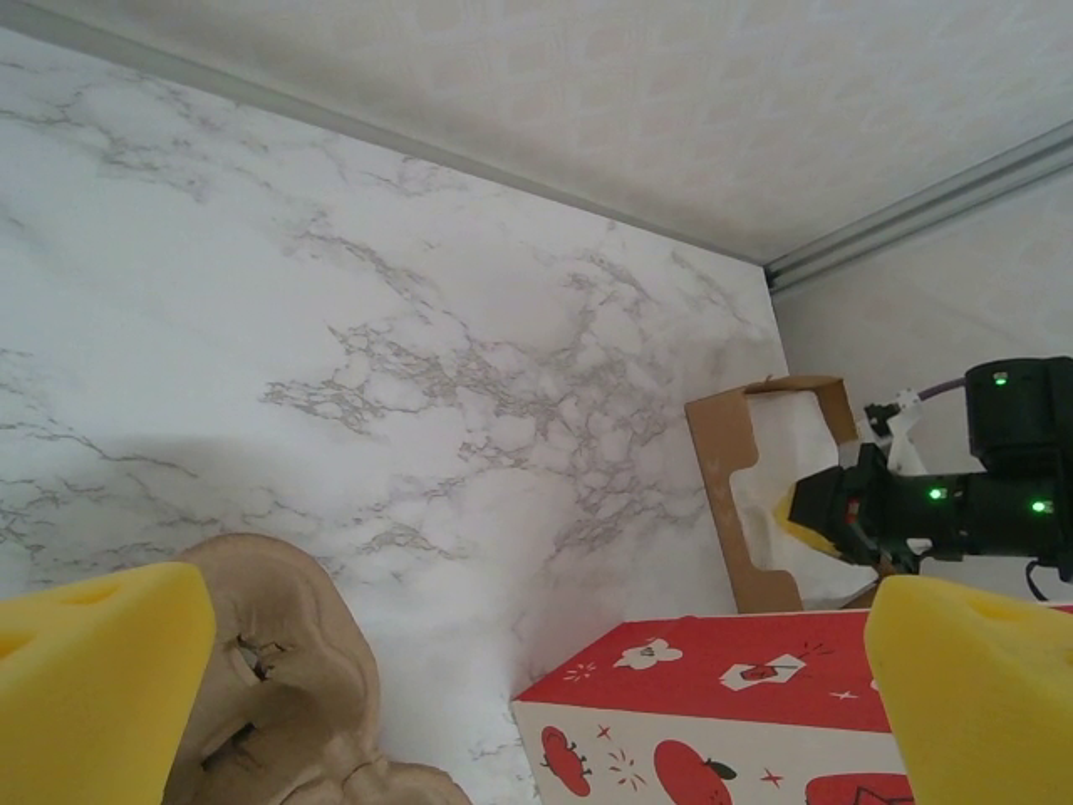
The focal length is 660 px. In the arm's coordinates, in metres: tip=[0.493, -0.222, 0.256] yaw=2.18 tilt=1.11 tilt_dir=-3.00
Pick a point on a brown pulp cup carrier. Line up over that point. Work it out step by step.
Brown pulp cup carrier: pixel (285, 720)
Where the gripper would land: (147, 648)
Gap right in the image ≈ 0.052 m
Gap up in the image ≈ -0.027 m
Image right, in the arm's axes = (cos(yaw), sin(yaw)) = (cos(2.18), sin(2.18)) = (-0.572, 0.820)
Image up, in the arm's axes = (-sin(yaw), cos(yaw)) = (-0.820, -0.572)
Move = gap right · image right + gap up · image up = 0.052 · (-0.572, 0.820) + (-0.027) · (-0.820, -0.572) = (-0.008, 0.058) m
New position = tip + move = (0.493, -0.222) + (-0.008, 0.058) = (0.485, -0.164) m
Length of the move = √((-0.008)² + 0.058²) = 0.059 m
Lined up already (within 0.02 m)? 0.059 ≥ 0.02, so no
